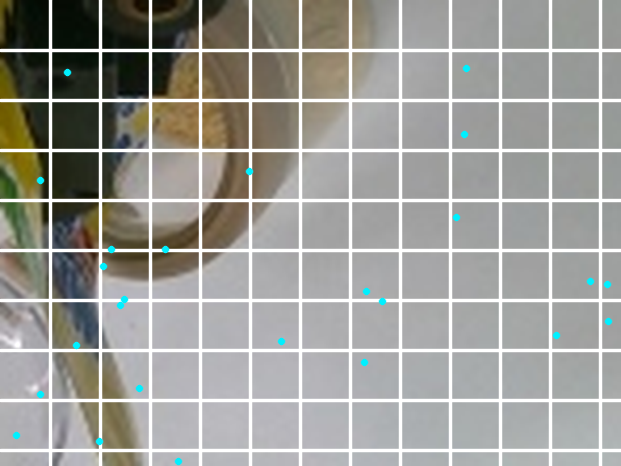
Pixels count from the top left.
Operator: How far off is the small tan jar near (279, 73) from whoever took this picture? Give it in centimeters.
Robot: 20.5
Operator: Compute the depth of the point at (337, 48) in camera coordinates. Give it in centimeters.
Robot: 27.4
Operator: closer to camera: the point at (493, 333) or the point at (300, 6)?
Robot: point at (300, 6)
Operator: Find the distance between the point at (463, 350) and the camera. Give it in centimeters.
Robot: 31.8
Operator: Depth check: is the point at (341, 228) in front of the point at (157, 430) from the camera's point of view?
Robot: yep
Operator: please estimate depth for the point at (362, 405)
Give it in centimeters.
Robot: 33.9
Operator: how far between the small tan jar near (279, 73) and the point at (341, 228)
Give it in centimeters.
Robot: 11.3
